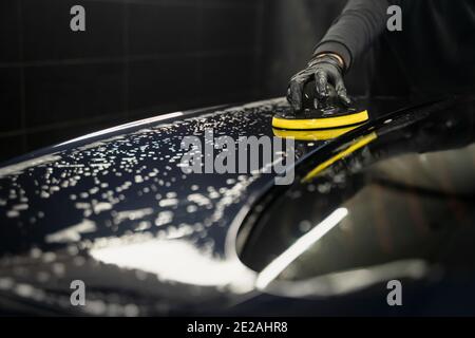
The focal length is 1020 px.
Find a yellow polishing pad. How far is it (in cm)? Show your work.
Location: (321, 121)
Opposite edges: (272, 125), (368, 117)
Size in the image = sqrt((368 - 272)^2 + (125 - 117)^2) = 96 px
Real size: about 16.0 cm
Distance from the camera = focal length * real size / size in the image = 1020 * 16.0 / 96 = 170.0 cm
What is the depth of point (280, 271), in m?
1.227
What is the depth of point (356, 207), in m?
1.314
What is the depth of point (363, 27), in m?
2.212
